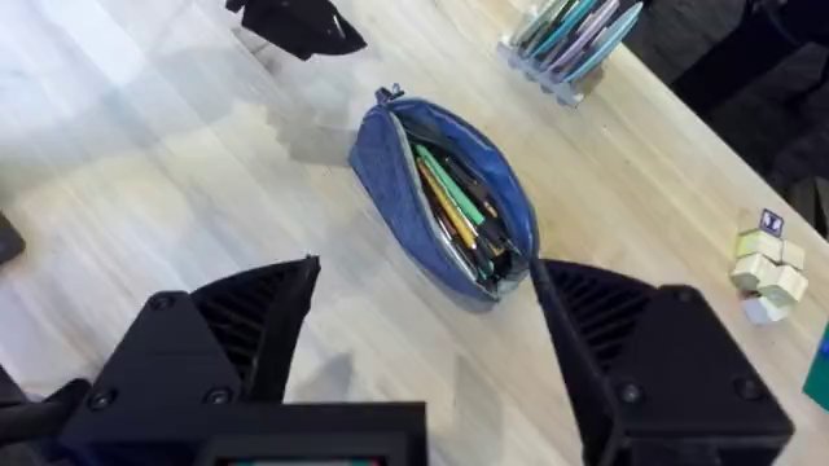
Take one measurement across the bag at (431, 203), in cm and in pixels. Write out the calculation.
Physical span ≈ 13.8 cm
Opposite edges: (396, 239), (491, 144)
Span in pixels = sqrt((491 - 396)^2 + (239 - 144)^2) = 134 px
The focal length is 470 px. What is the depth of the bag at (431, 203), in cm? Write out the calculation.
Depth = focal length * physical span / span in pixels = 470 * 13.8 / 134 = 48.4 cm
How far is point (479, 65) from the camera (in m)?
0.60
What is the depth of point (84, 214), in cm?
46.1
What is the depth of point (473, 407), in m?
0.47
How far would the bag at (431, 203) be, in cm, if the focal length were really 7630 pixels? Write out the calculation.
Depth = focal length * physical span / span in pixels = 7630 * 13.8 / 134 = 785.8 cm
